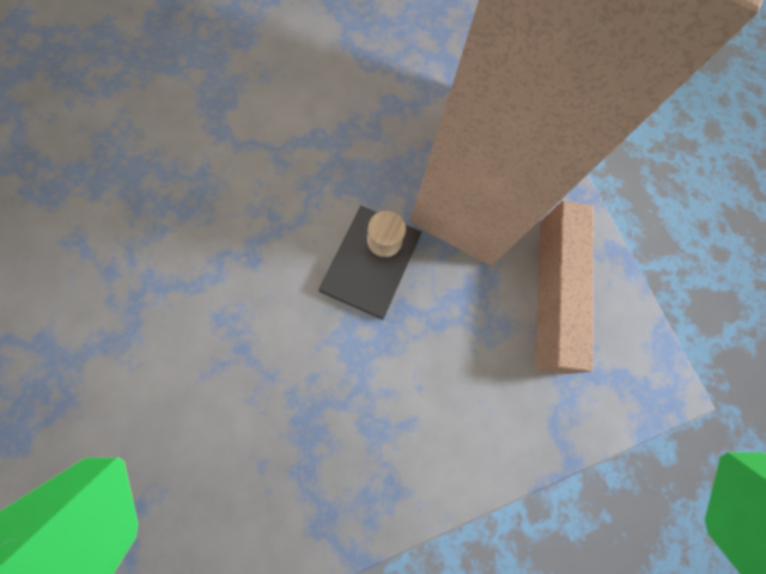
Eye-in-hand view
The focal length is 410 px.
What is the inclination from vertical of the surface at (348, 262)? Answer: 90°
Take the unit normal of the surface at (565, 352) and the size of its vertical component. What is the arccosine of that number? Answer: 2°
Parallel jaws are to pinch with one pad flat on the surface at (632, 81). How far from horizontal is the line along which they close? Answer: 0°
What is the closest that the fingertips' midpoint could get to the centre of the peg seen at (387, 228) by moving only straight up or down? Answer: 121 millimeters
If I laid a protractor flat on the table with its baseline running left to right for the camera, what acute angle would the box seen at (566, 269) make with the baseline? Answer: 82°
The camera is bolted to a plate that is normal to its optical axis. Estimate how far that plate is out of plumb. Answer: 75°
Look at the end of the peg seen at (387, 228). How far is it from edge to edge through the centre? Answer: 24 millimeters
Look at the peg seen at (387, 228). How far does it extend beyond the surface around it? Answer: 22 millimeters
